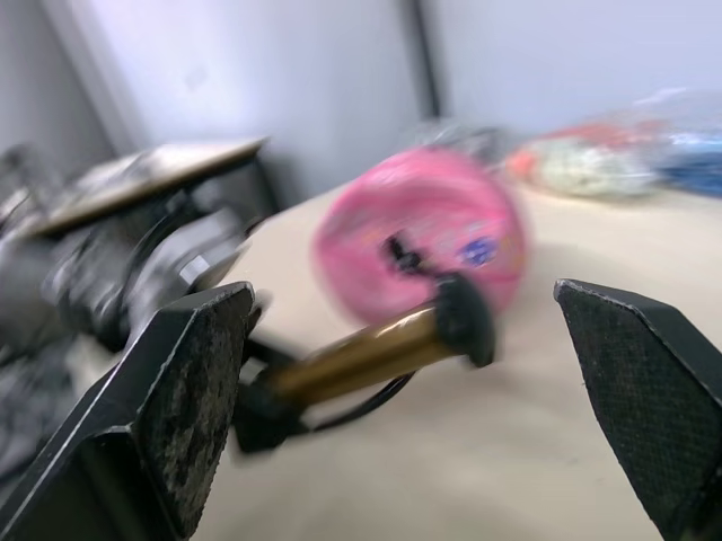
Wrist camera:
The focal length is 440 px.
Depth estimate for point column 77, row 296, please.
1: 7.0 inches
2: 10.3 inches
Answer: 2
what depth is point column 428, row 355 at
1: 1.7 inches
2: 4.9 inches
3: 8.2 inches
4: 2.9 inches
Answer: 3
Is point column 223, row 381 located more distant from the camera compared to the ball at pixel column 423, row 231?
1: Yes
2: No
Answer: 2
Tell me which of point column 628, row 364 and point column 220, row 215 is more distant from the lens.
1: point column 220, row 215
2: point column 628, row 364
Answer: 1
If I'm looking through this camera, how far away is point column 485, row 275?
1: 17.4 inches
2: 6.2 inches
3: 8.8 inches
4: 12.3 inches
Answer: 4
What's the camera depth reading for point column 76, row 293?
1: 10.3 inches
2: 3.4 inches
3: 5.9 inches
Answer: 1
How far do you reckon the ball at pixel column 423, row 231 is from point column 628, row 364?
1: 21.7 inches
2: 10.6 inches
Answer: 2
